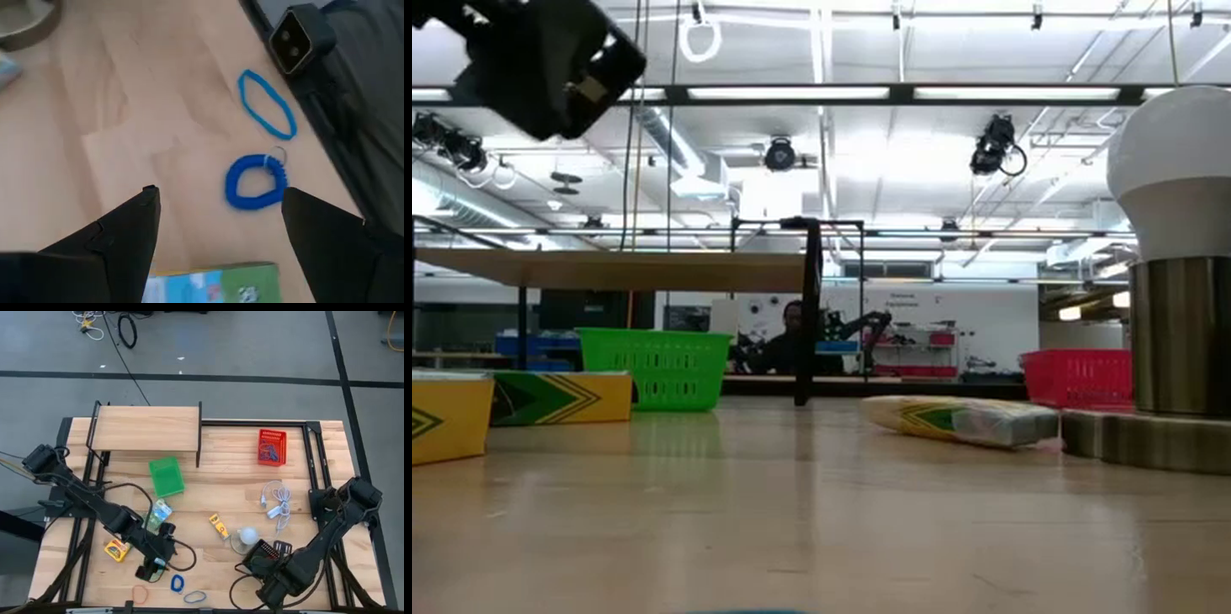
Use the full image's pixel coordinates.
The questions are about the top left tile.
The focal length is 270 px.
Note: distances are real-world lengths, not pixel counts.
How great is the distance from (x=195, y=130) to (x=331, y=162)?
0.413 feet

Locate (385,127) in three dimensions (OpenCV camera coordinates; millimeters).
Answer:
(306, -40, 456)

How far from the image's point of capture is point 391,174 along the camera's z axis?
0.422 metres

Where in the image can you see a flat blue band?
(267, 102)

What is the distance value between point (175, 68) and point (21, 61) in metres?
0.136

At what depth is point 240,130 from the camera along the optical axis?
24.3 centimetres

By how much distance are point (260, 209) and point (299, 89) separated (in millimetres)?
124

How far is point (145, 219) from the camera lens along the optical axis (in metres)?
0.085

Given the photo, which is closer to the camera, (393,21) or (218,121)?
(218,121)

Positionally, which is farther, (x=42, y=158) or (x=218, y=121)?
(x=218, y=121)

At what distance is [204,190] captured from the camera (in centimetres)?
22.0

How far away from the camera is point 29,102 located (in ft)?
0.736

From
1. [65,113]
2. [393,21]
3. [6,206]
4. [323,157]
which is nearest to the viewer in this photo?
[6,206]

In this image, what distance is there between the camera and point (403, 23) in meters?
0.534

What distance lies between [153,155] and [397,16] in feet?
1.946

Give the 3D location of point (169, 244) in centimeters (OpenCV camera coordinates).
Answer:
(-2.4, 6.9, 20.2)

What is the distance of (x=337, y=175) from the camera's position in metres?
0.242

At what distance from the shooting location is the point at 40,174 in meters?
0.206
